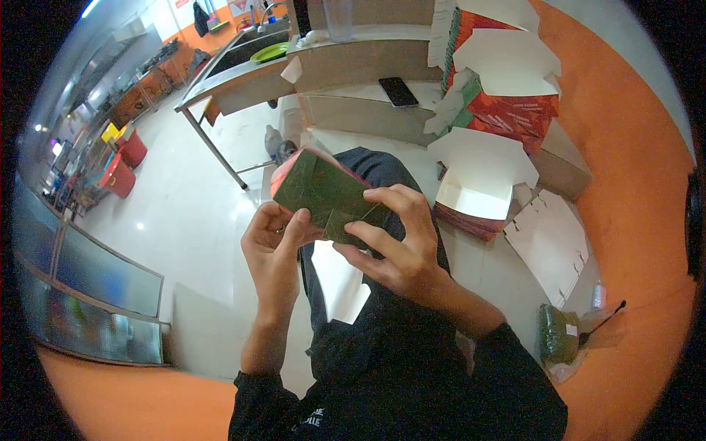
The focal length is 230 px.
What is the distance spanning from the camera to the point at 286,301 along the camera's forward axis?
228 mm

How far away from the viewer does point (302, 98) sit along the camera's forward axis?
65.0cm

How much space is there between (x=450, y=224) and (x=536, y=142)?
31.2 cm

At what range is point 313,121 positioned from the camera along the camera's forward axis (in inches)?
28.93

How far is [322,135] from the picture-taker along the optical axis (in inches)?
29.11

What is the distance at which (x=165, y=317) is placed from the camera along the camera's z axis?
959 millimetres

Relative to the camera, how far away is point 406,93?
58.0 centimetres

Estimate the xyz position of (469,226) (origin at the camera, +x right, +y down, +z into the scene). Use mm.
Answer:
(276, 7, 514)

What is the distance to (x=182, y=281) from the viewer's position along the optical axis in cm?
110.8

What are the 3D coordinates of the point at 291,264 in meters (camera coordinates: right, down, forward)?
(-0.067, 0.041, 0.216)

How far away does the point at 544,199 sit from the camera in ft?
1.889

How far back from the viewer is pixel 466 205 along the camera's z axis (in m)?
0.503

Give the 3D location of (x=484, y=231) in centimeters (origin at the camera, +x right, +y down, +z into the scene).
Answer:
(31.7, 1.8, 50.1)

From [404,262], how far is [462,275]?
1.282 feet
